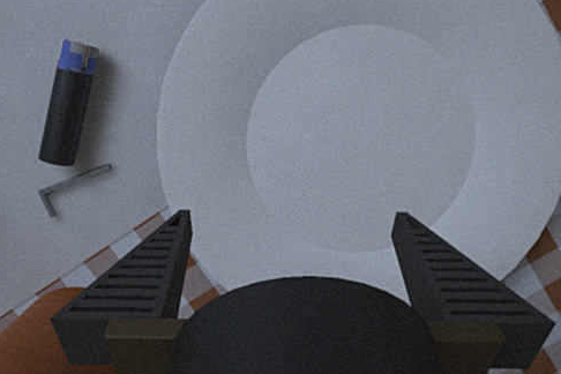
Relative to my fingertips, how far to the side is the plate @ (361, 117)?
Answer: 4.3 centimeters right
To grab the battery, do I steer left or right?
Answer: Left
What's the distance from the claw tips to the hex key?
Answer: 15.1 centimeters
